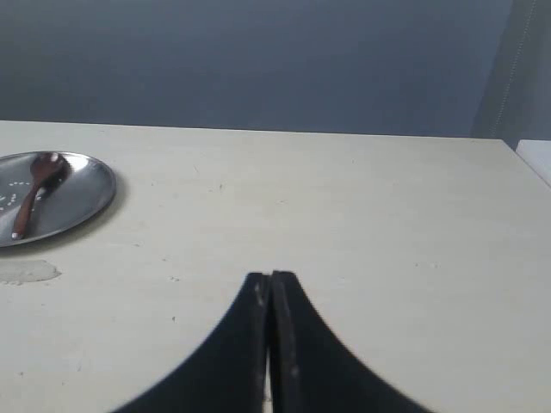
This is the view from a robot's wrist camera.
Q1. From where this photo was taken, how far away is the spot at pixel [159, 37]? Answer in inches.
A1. About 33.0 inches

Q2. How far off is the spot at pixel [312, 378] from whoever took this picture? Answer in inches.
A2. About 2.7 inches

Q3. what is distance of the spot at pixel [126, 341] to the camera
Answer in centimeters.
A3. About 34.9 centimeters

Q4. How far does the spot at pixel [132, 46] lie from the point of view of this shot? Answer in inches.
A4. About 33.3 inches

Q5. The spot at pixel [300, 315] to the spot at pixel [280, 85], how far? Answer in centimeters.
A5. About 84.9 centimeters

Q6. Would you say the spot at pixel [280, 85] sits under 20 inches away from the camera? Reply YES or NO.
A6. NO

